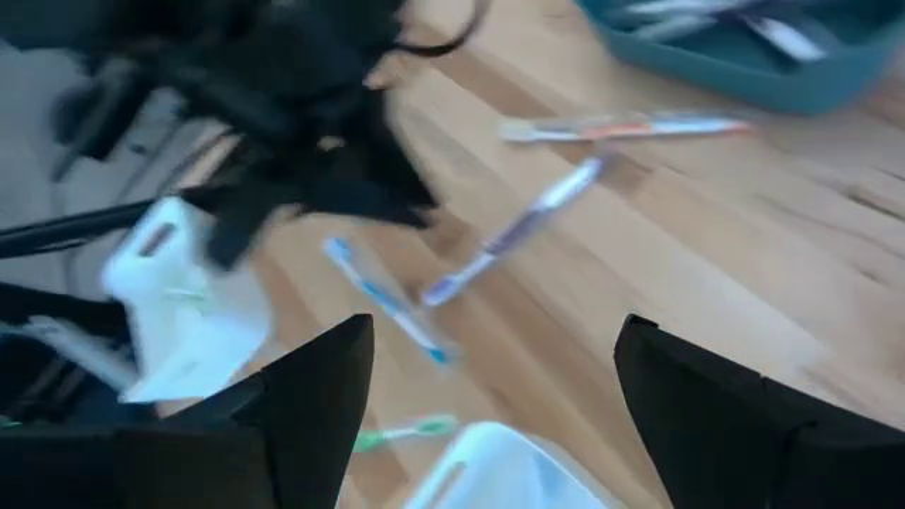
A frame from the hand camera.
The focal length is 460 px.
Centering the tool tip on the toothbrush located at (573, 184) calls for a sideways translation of 8.3cm right.
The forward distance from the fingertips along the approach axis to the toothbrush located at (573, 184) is 26.2cm.
